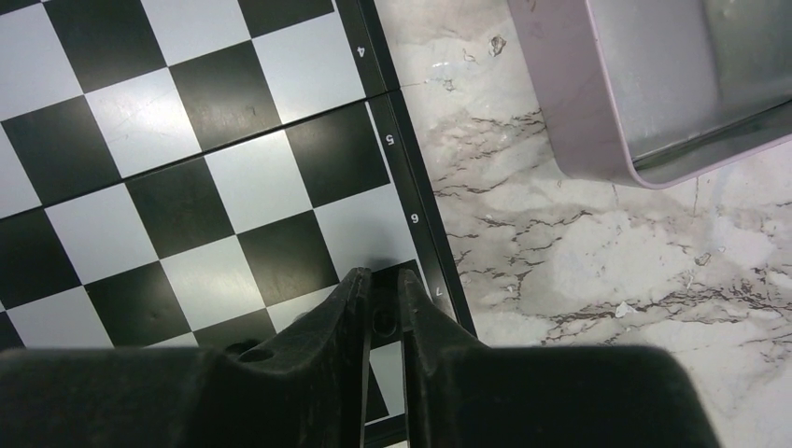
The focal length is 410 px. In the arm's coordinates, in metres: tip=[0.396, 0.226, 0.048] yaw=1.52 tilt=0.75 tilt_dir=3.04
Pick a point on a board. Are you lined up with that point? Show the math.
Board: at (213, 173)
Going straight down, the gripper lands at: (383, 269)
Error right in the image ≈ -0.063 m
Error up in the image ≈ 0.039 m
Image right, in the arm's axes = (cos(yaw), sin(yaw)) = (cos(1.52), sin(1.52)) = (0.051, 0.999)
Image up, in the arm's axes = (-sin(yaw), cos(yaw)) = (-0.999, 0.051)
Move = error right · image right + error up · image up = -0.063 · (0.051, 0.999) + 0.039 · (-0.999, 0.051) = (-0.042, -0.061) m
Goal = tip + move = (0.396, 0.226) + (-0.042, -0.061) = (0.354, 0.165) m
Length of the move = √((-0.042)² + (-0.061)²) = 0.074 m
Lined up (within 0.02 m)? 0.074 ≥ 0.02, so no
